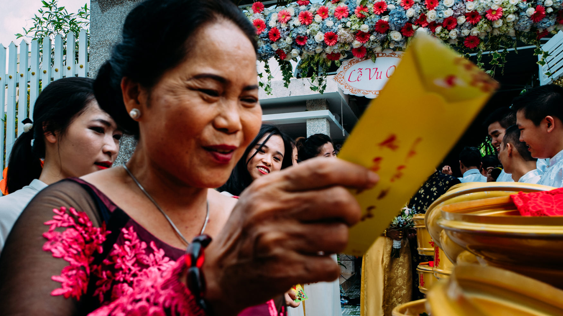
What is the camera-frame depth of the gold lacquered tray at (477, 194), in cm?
86.7
